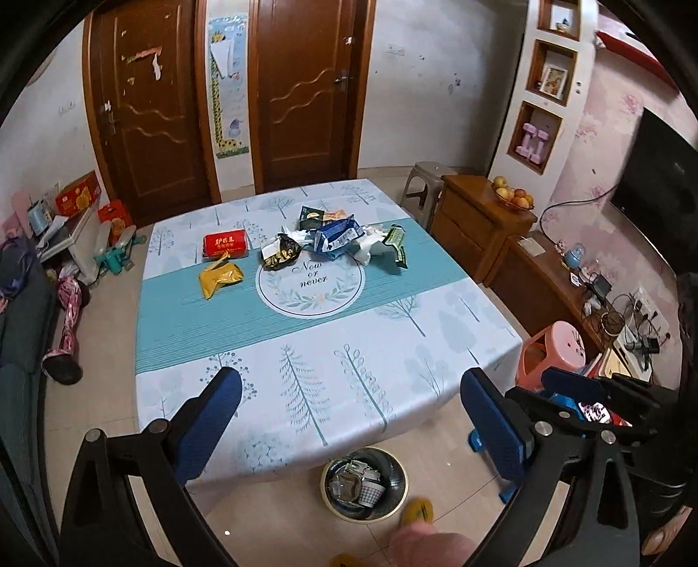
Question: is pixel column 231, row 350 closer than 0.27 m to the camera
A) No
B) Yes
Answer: A

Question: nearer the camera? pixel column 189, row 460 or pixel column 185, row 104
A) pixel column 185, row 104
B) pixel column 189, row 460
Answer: B

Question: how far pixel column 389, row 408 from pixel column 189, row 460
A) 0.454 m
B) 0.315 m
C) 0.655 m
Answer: B

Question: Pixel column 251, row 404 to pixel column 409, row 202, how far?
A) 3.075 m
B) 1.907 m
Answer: B

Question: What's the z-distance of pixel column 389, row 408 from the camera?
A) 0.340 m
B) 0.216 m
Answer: A

